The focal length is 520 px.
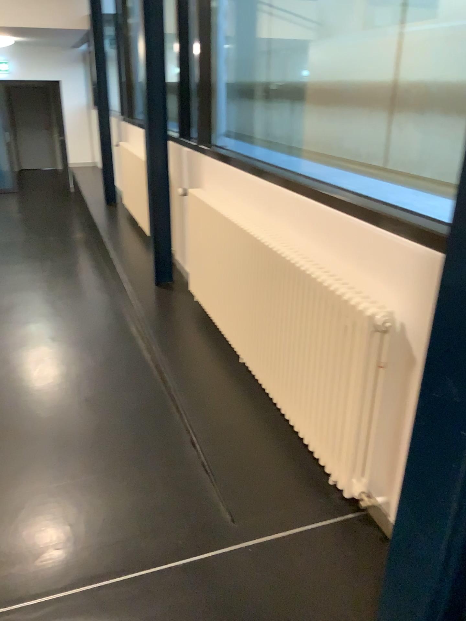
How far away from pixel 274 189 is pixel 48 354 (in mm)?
1894

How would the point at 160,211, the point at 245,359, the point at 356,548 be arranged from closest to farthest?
the point at 356,548 < the point at 245,359 < the point at 160,211

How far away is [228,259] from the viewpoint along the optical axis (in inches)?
113

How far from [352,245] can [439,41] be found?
2.34 ft

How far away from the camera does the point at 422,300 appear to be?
61.3 inches

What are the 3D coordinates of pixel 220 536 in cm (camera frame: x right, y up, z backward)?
(-4, -83, -184)

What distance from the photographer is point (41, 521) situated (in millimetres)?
1916

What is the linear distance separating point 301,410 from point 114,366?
4.76 ft

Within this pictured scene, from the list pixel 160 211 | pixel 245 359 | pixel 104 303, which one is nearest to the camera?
pixel 245 359

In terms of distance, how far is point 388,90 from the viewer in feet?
6.25

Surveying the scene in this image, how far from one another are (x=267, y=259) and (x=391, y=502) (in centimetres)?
112

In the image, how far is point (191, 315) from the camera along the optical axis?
3.58 m

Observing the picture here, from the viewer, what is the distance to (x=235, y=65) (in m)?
3.50

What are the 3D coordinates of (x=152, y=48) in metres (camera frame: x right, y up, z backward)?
(-0.56, 1.80, -3.63)

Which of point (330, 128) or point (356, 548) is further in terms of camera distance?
point (330, 128)

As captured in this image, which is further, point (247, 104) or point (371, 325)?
point (247, 104)

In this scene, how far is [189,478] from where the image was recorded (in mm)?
2139

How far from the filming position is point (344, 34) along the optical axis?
2.19 meters

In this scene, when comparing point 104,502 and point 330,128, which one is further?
point 330,128

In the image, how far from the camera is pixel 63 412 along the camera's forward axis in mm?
2678

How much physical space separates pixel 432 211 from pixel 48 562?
1739mm

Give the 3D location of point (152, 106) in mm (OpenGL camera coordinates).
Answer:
(-580, 1445, -3777)

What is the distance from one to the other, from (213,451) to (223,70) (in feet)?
9.02
